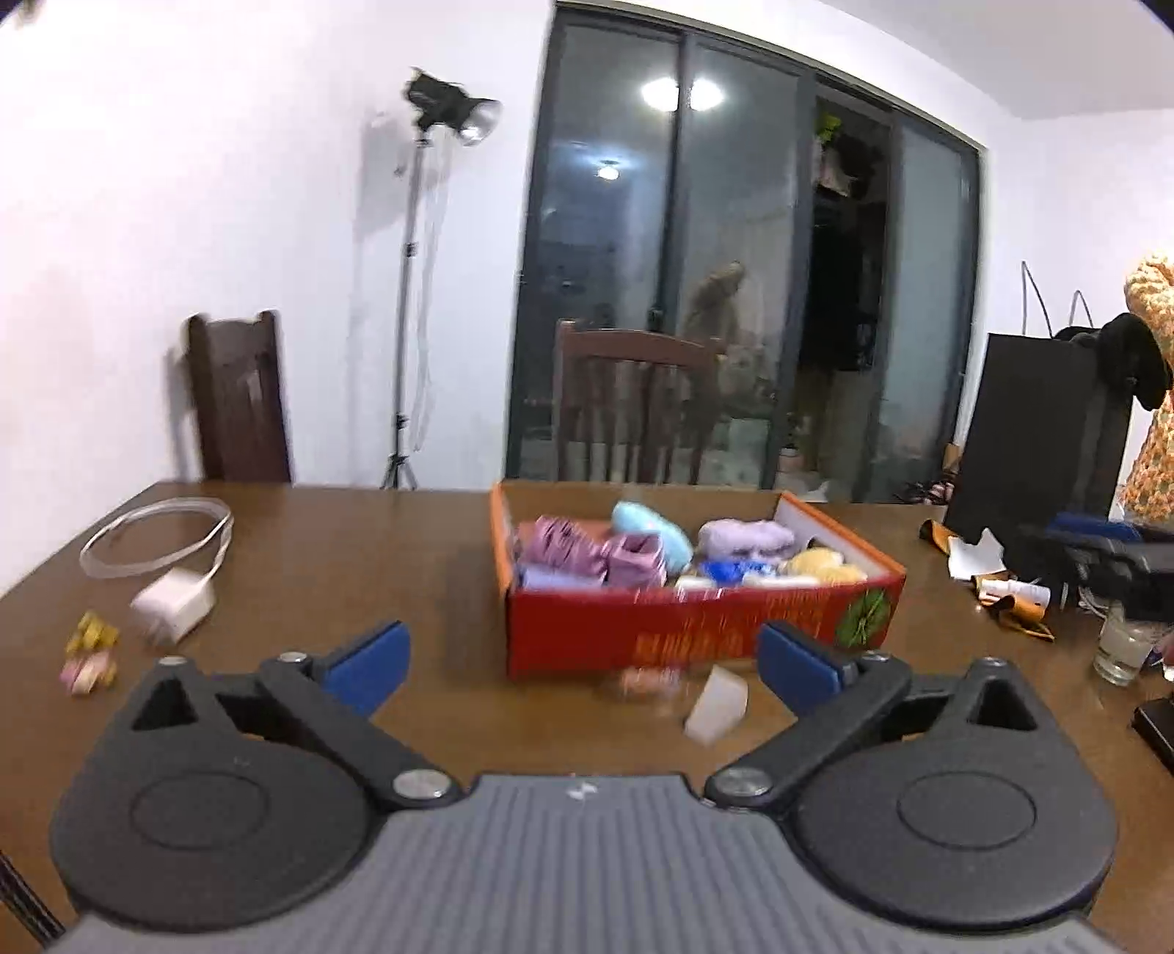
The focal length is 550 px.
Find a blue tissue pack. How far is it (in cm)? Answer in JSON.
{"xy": [726, 569], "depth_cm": 48.7}
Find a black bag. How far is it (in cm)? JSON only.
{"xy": [1041, 448], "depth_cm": 53.7}
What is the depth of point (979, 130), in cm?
186.8
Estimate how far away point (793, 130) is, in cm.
189.2
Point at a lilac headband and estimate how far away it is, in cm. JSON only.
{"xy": [745, 531], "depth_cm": 54.8}
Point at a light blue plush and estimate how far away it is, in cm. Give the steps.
Location: (652, 525)
Edge pixels: (617, 503), (690, 565)
Size in pixels = √((690 - 617)² + (565 - 503)²) = 96 px
True size ≈ 9.1 cm
Depth = focal length × true size / size in pixels = 550 × 9.1 / 96 = 52.1 cm
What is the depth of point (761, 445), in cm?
235.7
